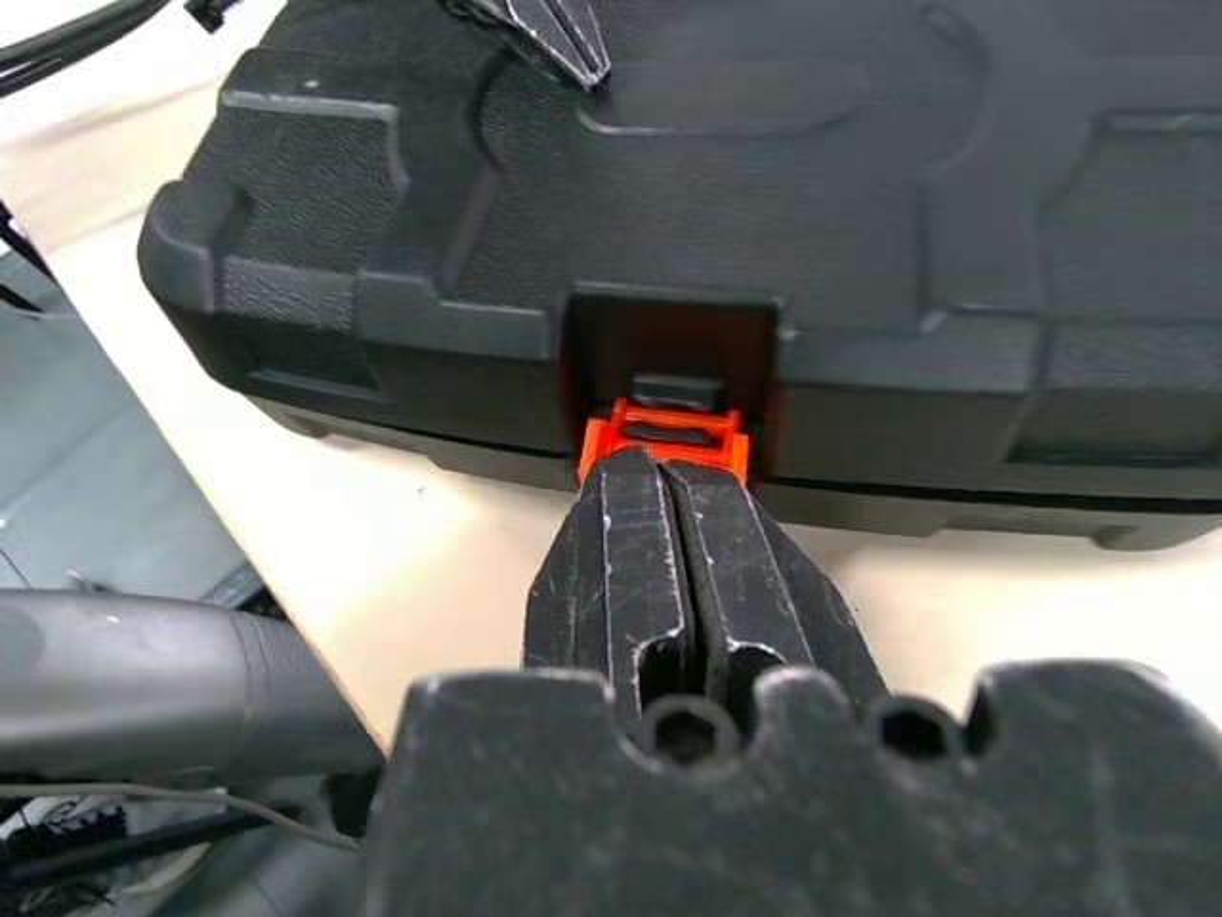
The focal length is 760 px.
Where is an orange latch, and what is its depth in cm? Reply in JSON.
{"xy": [697, 438], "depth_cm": 13.0}
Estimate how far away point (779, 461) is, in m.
0.13
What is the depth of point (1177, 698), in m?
0.05
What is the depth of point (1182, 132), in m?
0.12
